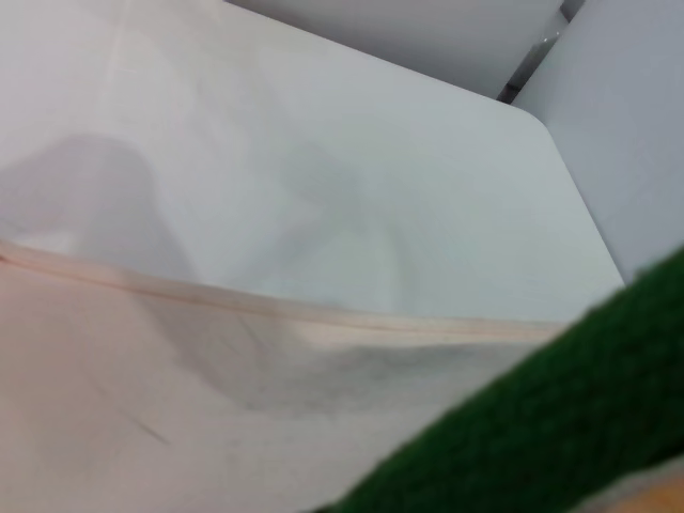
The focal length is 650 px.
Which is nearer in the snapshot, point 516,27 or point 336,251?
point 336,251

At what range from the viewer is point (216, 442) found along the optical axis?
268 millimetres

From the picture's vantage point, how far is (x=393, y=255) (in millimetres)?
400

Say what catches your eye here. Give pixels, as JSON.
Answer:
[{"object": "green handle", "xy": [556, 429]}]

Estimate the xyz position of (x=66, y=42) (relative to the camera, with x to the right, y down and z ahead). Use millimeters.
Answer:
(-171, -130, 395)

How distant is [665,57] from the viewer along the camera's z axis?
502 mm

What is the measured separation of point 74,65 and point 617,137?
0.41 metres

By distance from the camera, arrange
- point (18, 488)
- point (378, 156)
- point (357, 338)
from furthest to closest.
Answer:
point (378, 156) → point (357, 338) → point (18, 488)

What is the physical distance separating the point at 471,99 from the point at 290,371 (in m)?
0.37

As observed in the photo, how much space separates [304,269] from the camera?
35.9 cm

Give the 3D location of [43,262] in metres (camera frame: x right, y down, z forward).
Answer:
(-0.135, 0.002, 0.288)

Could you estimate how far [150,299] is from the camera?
299mm

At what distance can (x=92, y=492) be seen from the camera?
9.28 inches

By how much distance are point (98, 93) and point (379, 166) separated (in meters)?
0.19

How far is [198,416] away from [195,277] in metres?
0.08

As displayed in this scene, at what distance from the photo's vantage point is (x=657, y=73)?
507 mm

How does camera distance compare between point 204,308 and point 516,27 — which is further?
point 516,27

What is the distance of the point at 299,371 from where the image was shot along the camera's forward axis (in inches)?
12.15
